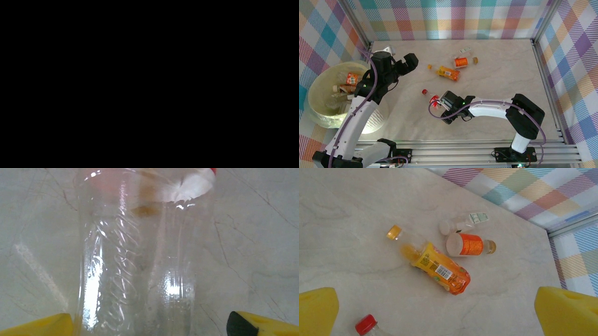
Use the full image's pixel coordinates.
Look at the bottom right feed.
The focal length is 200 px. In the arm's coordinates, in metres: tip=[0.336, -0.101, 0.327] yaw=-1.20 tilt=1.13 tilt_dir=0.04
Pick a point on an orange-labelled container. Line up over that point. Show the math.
Orange-labelled container: pixel (467, 244)
Where the gripper would land: (327, 333)
Error right in the image ≈ 0.248 m
Error up in the image ≈ 0.192 m
Image right, in the arm's axes = (cos(yaw), sin(yaw)) = (cos(-1.20), sin(-1.20)) = (0.362, -0.932)
Image up, in the arm's axes = (-sin(yaw), cos(yaw)) = (0.932, 0.362)
Move = error right * image right + error up * image up = 0.248 * (0.362, -0.932) + 0.192 * (0.932, 0.362) = (0.269, -0.162) m
New position = tip + move = (0.336, -0.101) + (0.269, -0.162) = (0.605, -0.263) m
Length of the move = sqrt(0.269^2 + (-0.162)^2) = 0.314 m
Lined up to begin with (within 0.02 m)? 0.314 >= 0.02, so no
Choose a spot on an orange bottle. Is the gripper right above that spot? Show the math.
Orange bottle: pixel (438, 270)
Where the gripper would land: (327, 333)
Error right in the image ≈ 0.172 m
Error up in the image ≈ 0.118 m
Image right, in the arm's axes = (cos(yaw), sin(yaw)) = (cos(-1.20), sin(-1.20)) = (0.362, -0.932)
Image up, in the arm's axes = (-sin(yaw), cos(yaw)) = (0.932, 0.362)
Move = error right * image right + error up * image up = 0.172 * (0.362, -0.932) + 0.118 * (0.932, 0.362) = (0.172, -0.118) m
New position = tip + move = (0.336, -0.101) + (0.172, -0.118) = (0.508, -0.219) m
Length of the move = sqrt(0.172^2 + (-0.118)^2) = 0.209 m
Lined up (within 0.02 m)? 0.209 >= 0.02, so no
